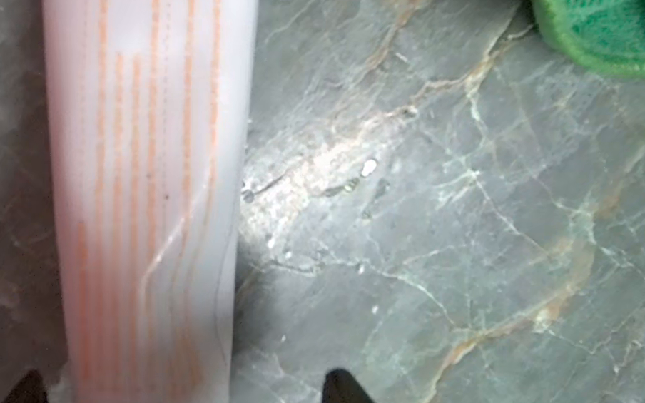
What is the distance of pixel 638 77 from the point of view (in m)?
0.148

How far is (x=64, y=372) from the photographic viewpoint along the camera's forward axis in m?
0.103

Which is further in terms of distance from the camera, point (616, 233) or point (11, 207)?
point (616, 233)

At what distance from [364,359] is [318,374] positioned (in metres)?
0.013

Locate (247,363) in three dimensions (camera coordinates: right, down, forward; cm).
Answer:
(-2.0, 3.6, 12.2)

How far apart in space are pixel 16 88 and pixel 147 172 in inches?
1.41

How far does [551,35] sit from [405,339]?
78mm

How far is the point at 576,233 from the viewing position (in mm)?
155

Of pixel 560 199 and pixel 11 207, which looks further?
pixel 560 199

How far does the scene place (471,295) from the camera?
0.478 feet

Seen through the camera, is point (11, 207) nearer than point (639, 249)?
Yes

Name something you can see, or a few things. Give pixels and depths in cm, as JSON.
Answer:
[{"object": "white toothpaste tube", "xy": [152, 87], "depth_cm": 7.4}]

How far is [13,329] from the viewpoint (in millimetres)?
95

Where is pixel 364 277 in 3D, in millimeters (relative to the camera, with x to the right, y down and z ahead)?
(8, 17, 130)

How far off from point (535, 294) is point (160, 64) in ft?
0.398

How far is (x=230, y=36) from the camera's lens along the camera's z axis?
0.079 metres

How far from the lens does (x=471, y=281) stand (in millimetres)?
145

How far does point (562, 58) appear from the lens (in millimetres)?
138
